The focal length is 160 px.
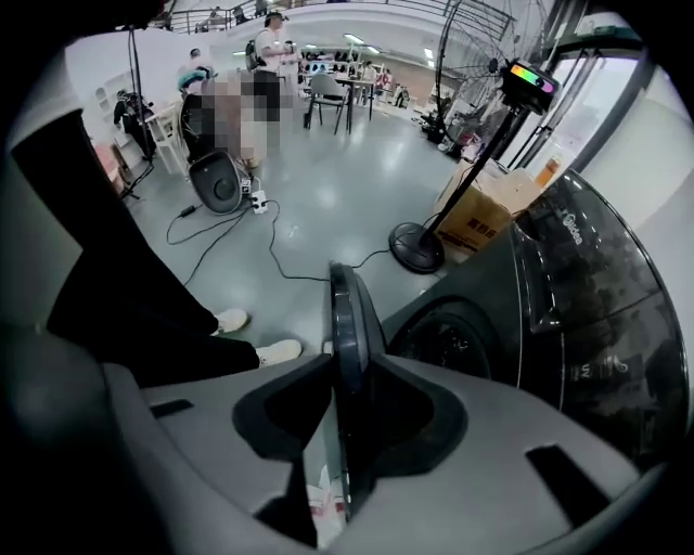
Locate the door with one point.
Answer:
(347,313)

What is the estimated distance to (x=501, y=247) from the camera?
195 millimetres

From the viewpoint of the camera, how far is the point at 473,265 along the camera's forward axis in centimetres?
26.0

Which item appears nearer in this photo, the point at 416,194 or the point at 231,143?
the point at 231,143

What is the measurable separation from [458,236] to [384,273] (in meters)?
0.643

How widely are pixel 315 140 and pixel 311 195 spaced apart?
3.798ft

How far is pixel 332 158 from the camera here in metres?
1.473

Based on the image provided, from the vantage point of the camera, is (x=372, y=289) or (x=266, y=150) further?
(x=266, y=150)

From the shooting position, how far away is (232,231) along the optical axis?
92.6 cm

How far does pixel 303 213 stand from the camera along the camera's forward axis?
3.528 feet

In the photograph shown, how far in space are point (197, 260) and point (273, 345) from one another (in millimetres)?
746

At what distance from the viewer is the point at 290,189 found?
117.0 cm

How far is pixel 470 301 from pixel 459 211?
0.957m

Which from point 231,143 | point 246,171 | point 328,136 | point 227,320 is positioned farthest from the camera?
point 328,136

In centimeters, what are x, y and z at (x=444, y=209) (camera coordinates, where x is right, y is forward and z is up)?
(50.1, 77.4, 35.8)

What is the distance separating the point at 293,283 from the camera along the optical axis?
0.852 m

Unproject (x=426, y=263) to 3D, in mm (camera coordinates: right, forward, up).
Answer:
(485, 989, 80)

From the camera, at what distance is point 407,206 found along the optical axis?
128.9cm
